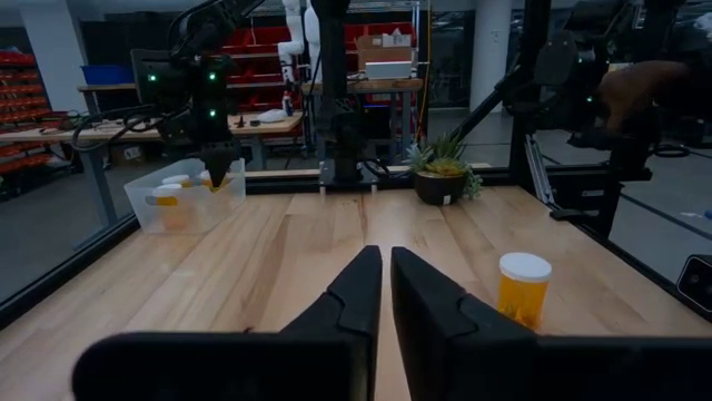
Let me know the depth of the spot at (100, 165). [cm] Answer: 221 centimetres
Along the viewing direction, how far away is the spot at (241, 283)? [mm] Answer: 446 millimetres
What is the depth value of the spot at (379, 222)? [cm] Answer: 61 centimetres
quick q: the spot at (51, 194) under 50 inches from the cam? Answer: no
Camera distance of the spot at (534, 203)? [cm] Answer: 66 centimetres
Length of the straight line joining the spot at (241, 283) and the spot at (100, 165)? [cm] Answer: 231 centimetres
